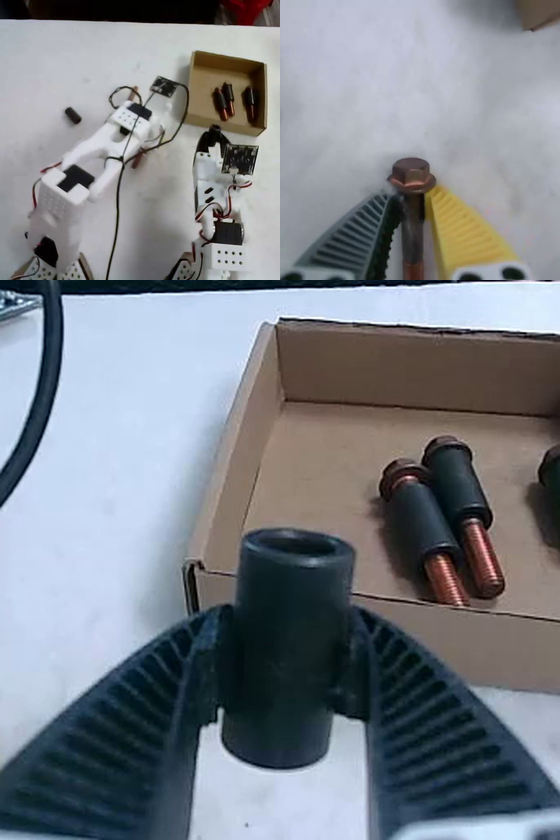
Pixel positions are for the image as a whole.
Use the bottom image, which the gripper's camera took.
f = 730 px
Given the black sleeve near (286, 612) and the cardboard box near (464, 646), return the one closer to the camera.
the black sleeve
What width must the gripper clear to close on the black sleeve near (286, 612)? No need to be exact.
about 2 cm
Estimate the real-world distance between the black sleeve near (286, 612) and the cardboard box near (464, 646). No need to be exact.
about 12 cm
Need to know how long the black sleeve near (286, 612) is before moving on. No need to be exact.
about 4 cm
